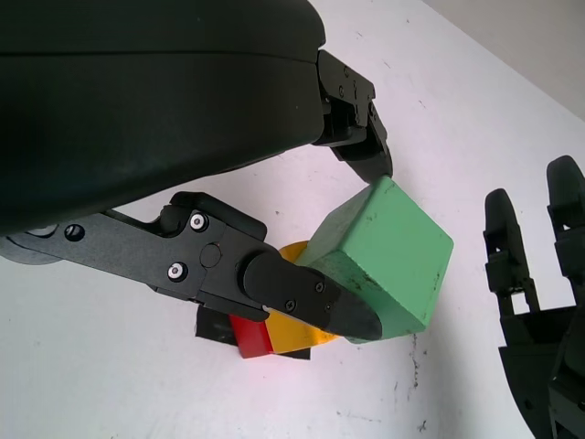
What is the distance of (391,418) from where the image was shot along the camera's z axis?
282 mm

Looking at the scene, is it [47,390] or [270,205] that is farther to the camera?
[270,205]

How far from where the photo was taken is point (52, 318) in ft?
0.656

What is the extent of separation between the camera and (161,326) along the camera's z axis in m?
0.224

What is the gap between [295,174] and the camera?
30.9cm

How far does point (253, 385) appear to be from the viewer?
239 millimetres

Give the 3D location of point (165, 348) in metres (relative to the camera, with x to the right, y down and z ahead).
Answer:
(-0.078, 0.082, 0.221)

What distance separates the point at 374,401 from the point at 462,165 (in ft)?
0.910

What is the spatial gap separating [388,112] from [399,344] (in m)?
0.235

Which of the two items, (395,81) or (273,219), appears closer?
(273,219)

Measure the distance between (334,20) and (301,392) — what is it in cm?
36.2

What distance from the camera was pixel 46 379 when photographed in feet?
0.624

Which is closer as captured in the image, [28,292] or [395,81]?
[28,292]

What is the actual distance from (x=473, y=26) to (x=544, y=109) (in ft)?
0.570

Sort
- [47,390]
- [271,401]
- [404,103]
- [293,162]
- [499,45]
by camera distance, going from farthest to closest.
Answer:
[499,45], [404,103], [293,162], [271,401], [47,390]

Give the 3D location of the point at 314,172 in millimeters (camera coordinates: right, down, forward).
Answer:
(21, -39, 319)

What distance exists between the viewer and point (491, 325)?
36.7 cm

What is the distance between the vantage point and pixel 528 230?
435 millimetres

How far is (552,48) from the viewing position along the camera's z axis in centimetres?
52.1

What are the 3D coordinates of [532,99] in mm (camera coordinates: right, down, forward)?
(366, -178, 540)

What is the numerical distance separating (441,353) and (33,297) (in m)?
0.322

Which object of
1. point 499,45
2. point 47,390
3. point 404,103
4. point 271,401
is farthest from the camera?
point 499,45

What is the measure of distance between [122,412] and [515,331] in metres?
0.268
